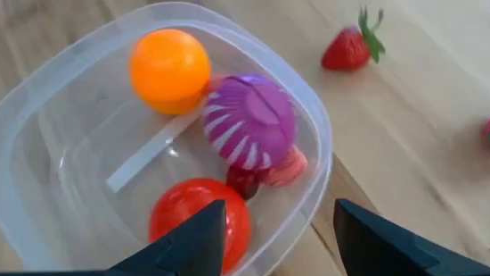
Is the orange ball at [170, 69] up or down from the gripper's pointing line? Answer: Up
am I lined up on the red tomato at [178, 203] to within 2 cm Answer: No
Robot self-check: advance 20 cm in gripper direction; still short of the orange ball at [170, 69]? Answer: No
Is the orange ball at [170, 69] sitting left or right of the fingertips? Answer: Left
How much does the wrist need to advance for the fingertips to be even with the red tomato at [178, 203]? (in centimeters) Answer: 3.2 cm
